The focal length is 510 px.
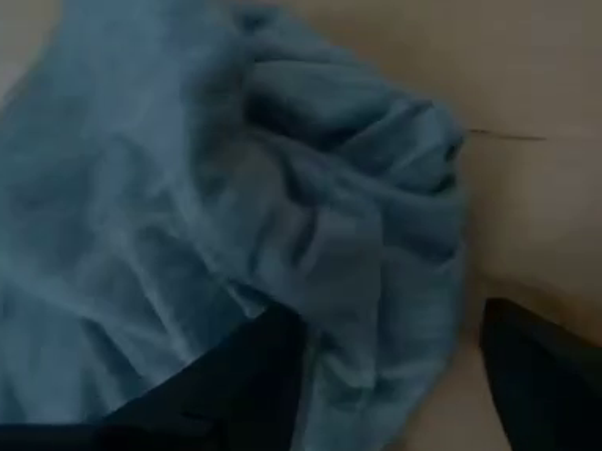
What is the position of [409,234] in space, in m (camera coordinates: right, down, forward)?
(0.024, 0.002, 0.108)

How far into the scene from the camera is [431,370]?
0.360ft

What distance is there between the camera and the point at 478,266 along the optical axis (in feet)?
0.35

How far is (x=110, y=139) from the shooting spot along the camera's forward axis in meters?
0.15

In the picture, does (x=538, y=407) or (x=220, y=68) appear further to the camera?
(x=220, y=68)

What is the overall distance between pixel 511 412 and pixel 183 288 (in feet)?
0.26

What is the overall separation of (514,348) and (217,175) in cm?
7.2

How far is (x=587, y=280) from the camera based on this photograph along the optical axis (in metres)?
0.09

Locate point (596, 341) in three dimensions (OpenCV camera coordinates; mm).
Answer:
(58, 23, 93)

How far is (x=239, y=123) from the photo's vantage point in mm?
122

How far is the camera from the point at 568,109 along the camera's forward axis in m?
0.10

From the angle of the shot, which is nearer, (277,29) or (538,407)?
(538,407)

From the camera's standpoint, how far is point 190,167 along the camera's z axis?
11.7cm

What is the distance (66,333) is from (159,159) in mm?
64

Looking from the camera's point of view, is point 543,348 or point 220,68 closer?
point 543,348

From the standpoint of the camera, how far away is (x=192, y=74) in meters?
0.12

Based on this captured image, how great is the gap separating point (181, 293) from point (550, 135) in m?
0.09

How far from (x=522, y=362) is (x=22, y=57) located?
229 mm

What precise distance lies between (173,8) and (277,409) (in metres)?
0.10

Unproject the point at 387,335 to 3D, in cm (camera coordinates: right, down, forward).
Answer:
(1.9, 2.4, 11.1)

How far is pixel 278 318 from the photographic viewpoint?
9.2cm
